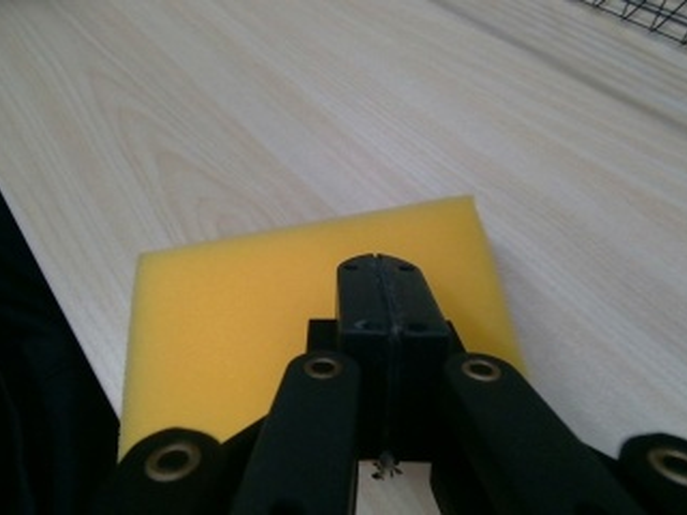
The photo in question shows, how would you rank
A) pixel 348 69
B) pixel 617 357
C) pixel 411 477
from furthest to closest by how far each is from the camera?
1. pixel 348 69
2. pixel 617 357
3. pixel 411 477

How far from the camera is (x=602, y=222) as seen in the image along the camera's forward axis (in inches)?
6.44

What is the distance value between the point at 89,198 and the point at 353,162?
12.0 cm

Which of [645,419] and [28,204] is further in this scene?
[28,204]

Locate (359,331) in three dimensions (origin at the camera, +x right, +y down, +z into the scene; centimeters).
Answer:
(0.2, 1.2, 7.5)

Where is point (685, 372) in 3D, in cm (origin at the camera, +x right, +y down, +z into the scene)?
(9.9, 3.3, 13.8)

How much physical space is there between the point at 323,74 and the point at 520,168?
101 millimetres

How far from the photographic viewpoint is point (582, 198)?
16.9 cm

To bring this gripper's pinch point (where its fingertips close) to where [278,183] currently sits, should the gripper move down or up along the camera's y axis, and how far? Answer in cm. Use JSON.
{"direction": "up", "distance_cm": 3.7}

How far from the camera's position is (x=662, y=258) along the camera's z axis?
0.507 feet

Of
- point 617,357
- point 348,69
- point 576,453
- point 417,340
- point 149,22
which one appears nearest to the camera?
point 576,453

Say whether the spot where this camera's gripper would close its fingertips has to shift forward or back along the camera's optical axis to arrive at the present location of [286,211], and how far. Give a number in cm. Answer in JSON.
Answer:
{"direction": "forward", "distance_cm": 7.3}

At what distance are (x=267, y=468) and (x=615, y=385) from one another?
0.126 m

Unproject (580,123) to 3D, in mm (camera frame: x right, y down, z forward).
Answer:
(92, -52, 183)

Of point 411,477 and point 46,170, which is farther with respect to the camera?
point 46,170

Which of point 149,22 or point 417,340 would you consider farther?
point 149,22

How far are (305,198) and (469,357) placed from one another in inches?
4.92

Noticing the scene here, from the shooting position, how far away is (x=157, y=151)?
21.3cm

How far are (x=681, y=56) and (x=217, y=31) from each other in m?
0.215

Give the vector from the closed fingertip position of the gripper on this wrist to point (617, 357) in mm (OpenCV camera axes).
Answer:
(78, 24, 30)

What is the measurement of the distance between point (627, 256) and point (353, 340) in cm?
12.4

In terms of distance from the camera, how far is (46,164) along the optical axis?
0.222 meters

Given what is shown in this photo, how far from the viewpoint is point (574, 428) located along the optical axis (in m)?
0.136

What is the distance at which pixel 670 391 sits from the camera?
13.6 centimetres

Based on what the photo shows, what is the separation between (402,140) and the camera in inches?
7.61

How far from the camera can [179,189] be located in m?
0.200

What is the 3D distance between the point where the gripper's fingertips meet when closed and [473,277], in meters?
0.040
